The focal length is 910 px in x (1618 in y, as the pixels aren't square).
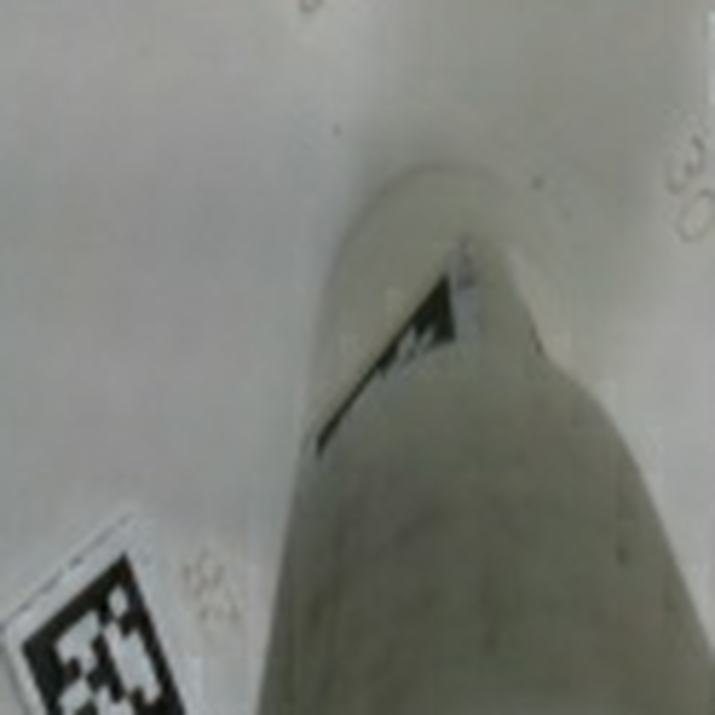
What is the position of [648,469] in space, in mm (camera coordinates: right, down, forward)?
(48, 11, 148)

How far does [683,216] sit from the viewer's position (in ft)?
0.461

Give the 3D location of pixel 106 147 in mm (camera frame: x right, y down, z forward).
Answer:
(-38, -18, 142)

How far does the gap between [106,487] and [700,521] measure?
3.86 inches

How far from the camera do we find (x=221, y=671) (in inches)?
6.16

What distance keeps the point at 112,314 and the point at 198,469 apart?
1.9 centimetres

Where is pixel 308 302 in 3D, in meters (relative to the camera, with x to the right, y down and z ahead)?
(-0.008, -0.005, 0.145)

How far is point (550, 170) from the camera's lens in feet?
0.460

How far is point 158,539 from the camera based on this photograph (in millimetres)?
153

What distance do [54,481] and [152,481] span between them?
0.050ft

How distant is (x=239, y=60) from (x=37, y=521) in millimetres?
54

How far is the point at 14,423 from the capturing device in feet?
0.493

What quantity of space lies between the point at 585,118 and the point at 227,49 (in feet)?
0.180

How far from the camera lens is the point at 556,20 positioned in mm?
136

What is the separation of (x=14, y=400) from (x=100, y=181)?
0.025 m

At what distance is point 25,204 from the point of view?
0.473 ft

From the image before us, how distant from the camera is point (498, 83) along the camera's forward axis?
0.454ft

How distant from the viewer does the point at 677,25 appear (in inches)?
5.34
